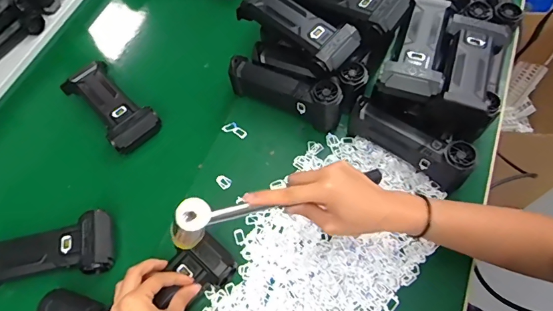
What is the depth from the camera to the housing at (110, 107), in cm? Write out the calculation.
Opposite edges: (81, 69), (146, 141)
Real span across the view ≈ 13.9 cm
Span in pixels = √((146 − 81)² + (141 − 69)²) = 97 px
Focal length ≈ 400 px
Depth = focal length × real span / span in pixels = 400 × 13.9 / 97 = 57.3 cm
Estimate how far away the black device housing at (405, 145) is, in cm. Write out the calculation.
Opposite edges: (348, 119), (471, 173)
Real span across the view ≈ 16.5 cm
Span in pixels = √((471 − 348)² + (173 − 119)²) = 134 px
Depth = focal length × real span / span in pixels = 400 × 16.5 / 134 = 49.3 cm
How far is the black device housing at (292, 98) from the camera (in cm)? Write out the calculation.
Opposite edges: (230, 79), (340, 109)
Real span across the view ≈ 15.3 cm
Span in pixels = √((340 − 230)² + (109 − 79)²) = 114 px
Depth = focal length × real span / span in pixels = 400 × 15.3 / 114 = 53.7 cm
